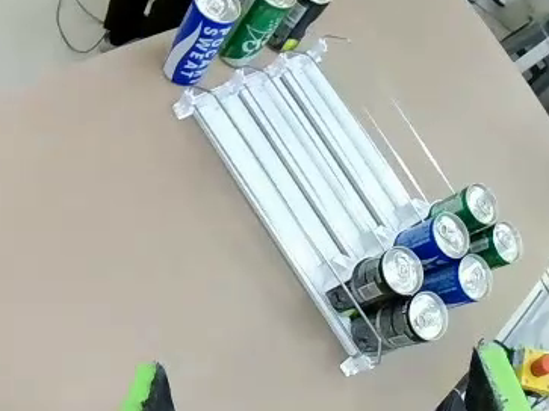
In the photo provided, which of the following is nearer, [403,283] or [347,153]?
[403,283]

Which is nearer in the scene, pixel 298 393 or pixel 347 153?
pixel 298 393

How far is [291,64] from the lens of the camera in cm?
72.5

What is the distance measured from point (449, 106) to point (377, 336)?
0.453m

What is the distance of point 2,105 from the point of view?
547mm

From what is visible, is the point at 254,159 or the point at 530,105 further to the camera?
the point at 530,105

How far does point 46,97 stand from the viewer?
574 millimetres

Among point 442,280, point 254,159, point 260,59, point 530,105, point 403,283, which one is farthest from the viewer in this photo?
point 530,105

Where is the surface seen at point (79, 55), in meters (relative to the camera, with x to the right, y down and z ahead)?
(-0.613, -0.474, 1.612)

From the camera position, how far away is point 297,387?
1.922ft

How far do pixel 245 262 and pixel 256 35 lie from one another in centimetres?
26.9

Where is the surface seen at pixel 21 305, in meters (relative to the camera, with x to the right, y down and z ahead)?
(-0.247, 0.097, 0.492)

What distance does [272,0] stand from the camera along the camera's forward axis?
1.941ft

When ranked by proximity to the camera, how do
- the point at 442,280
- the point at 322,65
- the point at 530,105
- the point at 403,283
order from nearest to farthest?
the point at 403,283 → the point at 442,280 → the point at 322,65 → the point at 530,105

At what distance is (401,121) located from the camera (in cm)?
79.4

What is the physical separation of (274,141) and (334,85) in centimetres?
15.1

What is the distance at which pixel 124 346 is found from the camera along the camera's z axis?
52.2 centimetres

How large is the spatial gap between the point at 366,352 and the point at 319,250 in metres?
0.134

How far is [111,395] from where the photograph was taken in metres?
0.499

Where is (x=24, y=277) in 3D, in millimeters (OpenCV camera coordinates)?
(-246, 70, 501)

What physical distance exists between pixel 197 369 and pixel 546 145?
0.784 meters

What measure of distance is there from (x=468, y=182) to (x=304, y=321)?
37.4 cm

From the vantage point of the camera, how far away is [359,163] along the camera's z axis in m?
0.722
